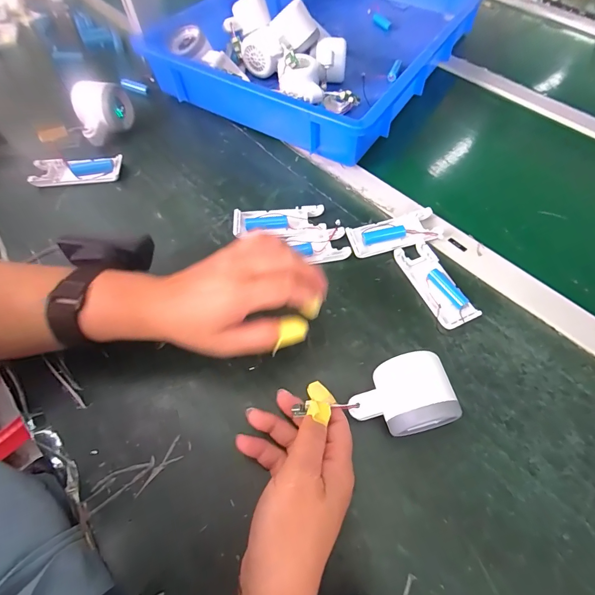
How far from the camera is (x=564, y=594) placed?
0.23m

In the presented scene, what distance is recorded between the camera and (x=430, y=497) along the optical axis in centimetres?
27.0

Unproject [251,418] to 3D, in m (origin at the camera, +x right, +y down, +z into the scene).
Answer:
(-0.035, 0.095, 0.277)

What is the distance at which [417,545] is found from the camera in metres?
0.26

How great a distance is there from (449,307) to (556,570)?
0.22 m

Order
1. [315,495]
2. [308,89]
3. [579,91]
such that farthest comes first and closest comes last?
[579,91]
[308,89]
[315,495]

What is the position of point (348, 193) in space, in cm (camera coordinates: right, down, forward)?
(6.7, -13.3, 43.1)

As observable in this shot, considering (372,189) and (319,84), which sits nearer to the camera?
(372,189)

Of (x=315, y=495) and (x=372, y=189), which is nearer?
(x=315, y=495)

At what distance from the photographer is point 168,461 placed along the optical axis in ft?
0.96

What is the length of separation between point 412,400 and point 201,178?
36.6cm

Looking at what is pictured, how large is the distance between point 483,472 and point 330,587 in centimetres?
14.6

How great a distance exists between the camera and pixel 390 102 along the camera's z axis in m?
0.39

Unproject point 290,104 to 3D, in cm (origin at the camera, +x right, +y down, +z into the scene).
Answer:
(-0.6, -22.7, 39.7)

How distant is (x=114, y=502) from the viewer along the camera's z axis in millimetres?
280

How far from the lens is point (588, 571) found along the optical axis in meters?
0.24

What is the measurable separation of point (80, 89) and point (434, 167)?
1.882 ft

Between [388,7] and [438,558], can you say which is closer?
[438,558]

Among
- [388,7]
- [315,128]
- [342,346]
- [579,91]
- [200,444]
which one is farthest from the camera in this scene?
[579,91]

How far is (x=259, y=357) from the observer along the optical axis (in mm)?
336

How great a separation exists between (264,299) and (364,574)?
0.21 m

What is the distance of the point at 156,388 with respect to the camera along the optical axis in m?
0.32

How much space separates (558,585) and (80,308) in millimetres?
408
